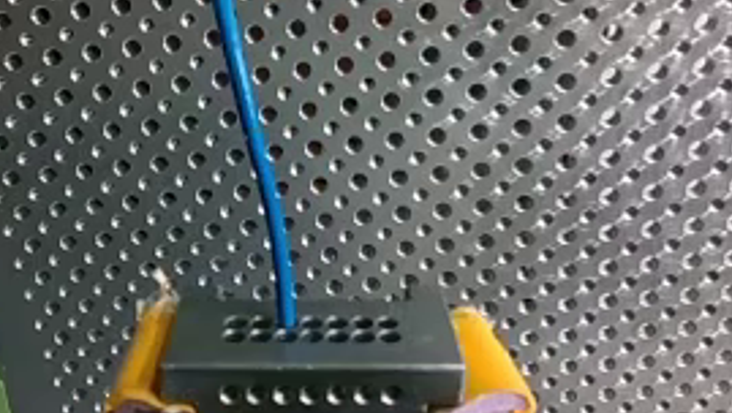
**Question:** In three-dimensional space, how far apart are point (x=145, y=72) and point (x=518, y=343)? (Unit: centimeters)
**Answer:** About 24.3 cm

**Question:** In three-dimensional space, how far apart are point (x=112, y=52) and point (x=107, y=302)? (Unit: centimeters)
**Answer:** About 14.4 cm

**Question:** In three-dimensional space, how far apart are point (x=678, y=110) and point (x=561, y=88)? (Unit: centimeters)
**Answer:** About 5.4 cm

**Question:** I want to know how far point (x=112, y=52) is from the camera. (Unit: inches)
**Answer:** About 15.2 in

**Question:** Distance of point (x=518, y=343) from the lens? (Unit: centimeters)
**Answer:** About 45.3 cm

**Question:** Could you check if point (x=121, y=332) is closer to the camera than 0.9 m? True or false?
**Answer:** True

